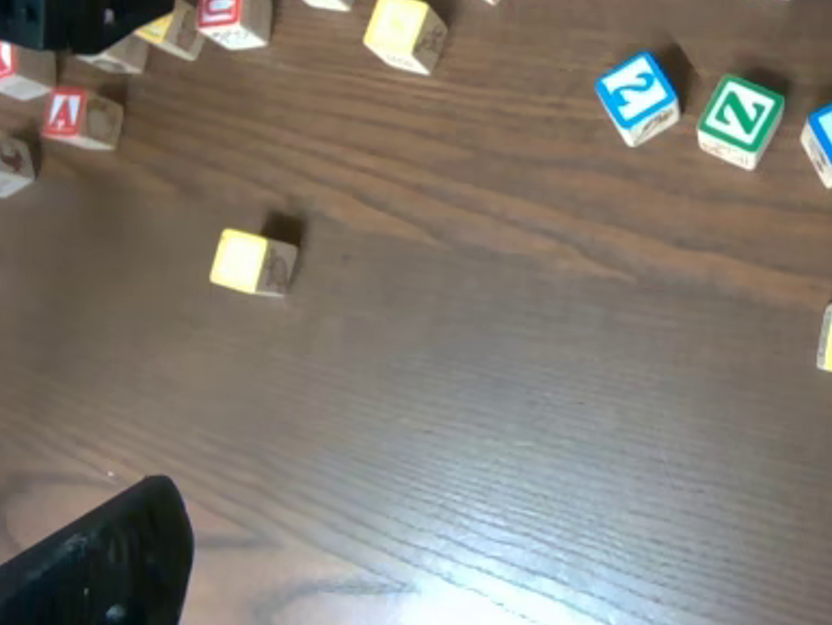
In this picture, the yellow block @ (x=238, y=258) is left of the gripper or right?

left

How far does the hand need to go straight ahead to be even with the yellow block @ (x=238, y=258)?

I'd say 27.4 centimeters.

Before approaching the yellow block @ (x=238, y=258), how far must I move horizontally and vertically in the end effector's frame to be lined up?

Move the gripper 15.5 centimeters to the left and 8.9 centimeters down.

